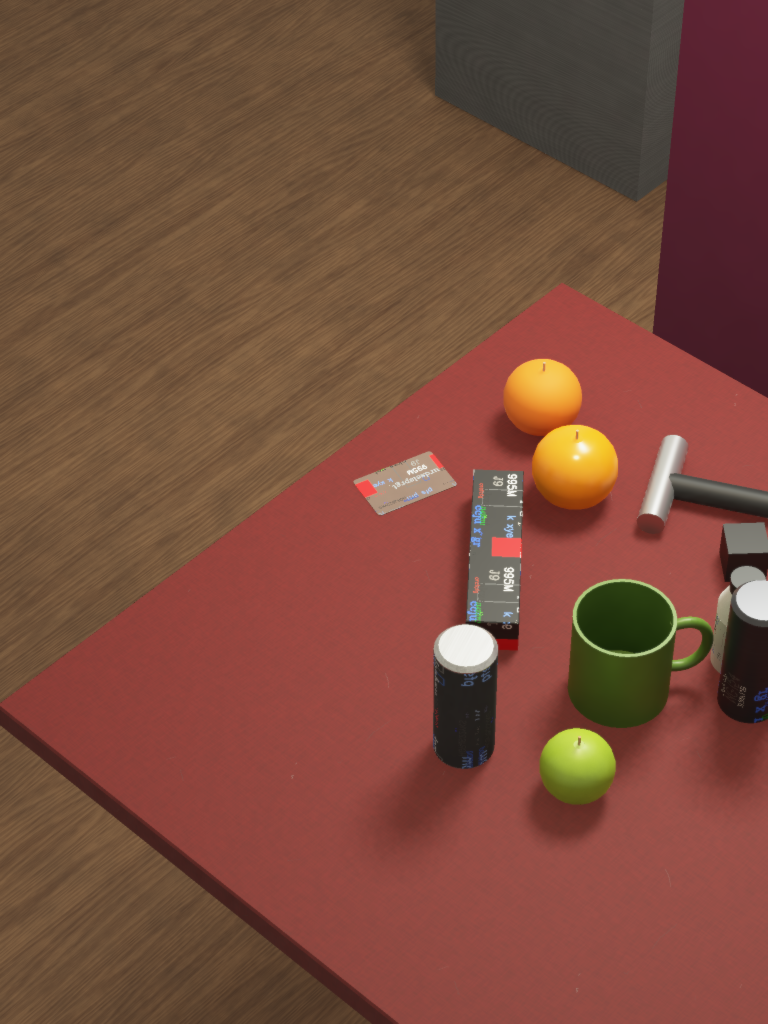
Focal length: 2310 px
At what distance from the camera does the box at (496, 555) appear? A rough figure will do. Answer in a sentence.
Its depth is about 7ft.
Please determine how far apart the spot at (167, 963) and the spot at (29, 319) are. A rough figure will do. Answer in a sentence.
It comes to 4ft.
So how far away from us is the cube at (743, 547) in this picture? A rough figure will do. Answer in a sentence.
It's roughly 7ft from the lens.
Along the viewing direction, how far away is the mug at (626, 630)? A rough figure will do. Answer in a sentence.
It's 7ft away.
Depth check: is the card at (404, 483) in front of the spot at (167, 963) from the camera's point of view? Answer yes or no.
yes
